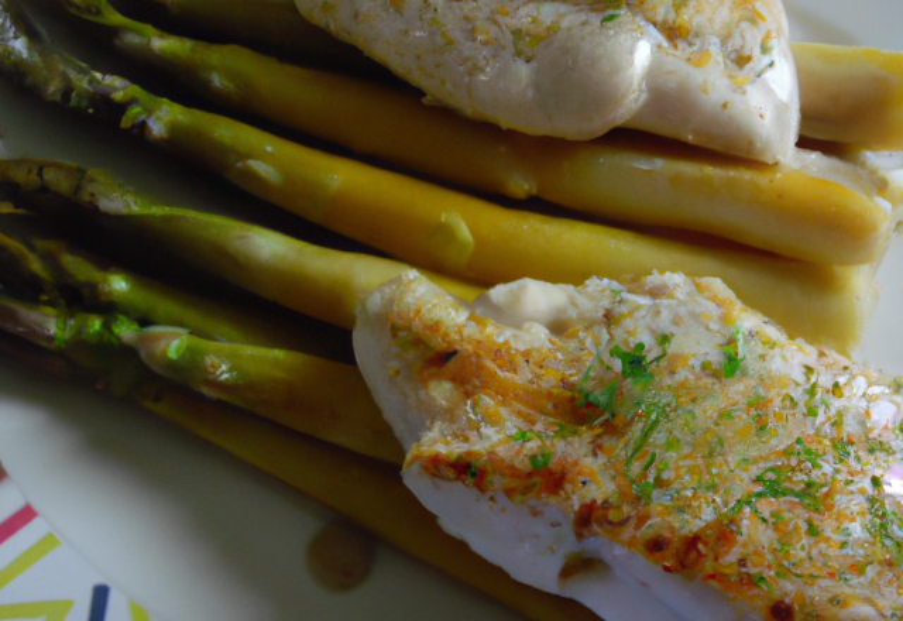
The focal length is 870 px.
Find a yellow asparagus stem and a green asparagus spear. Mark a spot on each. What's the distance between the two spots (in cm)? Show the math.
Yellow asparagus stem: at (507, 233), depth ≈ 17.3 cm
Green asparagus spear: at (171, 302), depth ≈ 18.0 cm
Offset in the image plane ≈ 7.1 cm
Depth offset = 18.0 - 17.3 = 0.7 cm
Straight-line distance = √(offset in the image plane² + depth offset²) = √(7.1² + 0.7²) = 7.1 cm
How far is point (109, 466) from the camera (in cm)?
17.4
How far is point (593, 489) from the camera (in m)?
0.136
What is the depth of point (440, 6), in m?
0.166
